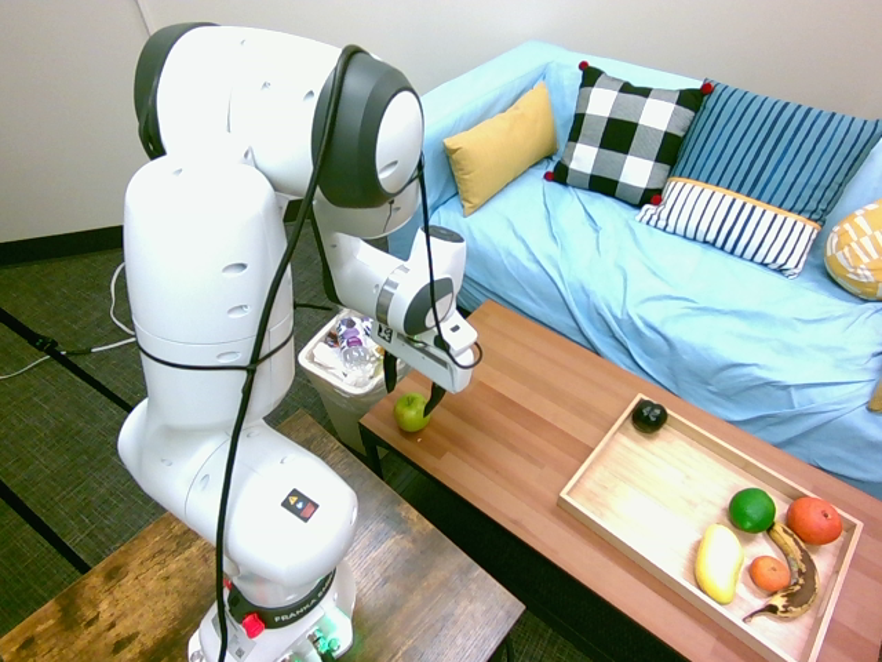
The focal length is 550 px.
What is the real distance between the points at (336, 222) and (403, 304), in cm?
17.1
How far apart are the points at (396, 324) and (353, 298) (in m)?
0.074
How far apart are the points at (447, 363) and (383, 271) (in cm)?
21.0
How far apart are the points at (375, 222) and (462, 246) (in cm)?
26.8
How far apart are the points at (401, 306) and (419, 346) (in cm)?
18.5
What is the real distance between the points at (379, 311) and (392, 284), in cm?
4.3
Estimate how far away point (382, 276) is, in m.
0.765
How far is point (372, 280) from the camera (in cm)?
76.6
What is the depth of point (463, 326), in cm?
89.7
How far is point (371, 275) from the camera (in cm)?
76.9
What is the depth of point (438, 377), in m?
0.919
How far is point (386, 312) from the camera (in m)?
0.766
